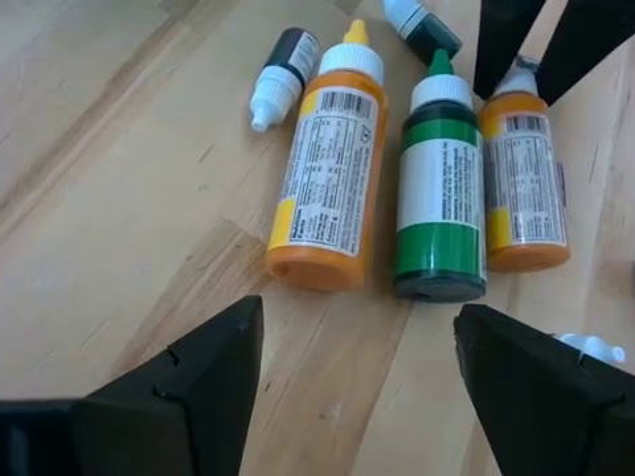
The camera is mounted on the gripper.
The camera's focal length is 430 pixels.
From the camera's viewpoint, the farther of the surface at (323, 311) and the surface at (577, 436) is the surface at (323, 311).
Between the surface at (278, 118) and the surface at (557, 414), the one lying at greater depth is the surface at (278, 118).
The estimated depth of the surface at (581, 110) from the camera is 26.0 centimeters.
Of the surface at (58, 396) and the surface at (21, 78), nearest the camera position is the surface at (58, 396).
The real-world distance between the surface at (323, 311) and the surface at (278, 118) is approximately 7.8 centimeters.
